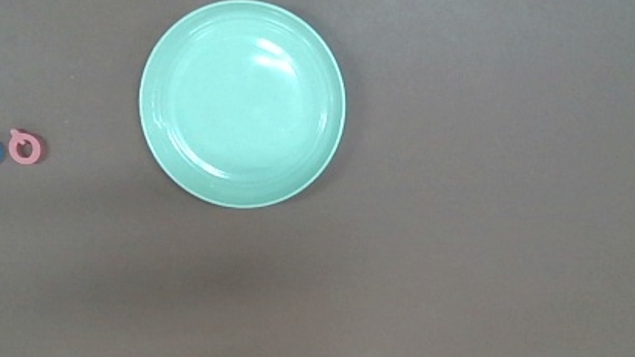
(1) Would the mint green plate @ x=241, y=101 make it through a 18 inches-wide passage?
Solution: yes
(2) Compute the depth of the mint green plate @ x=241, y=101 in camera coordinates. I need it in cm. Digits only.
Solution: 59.1
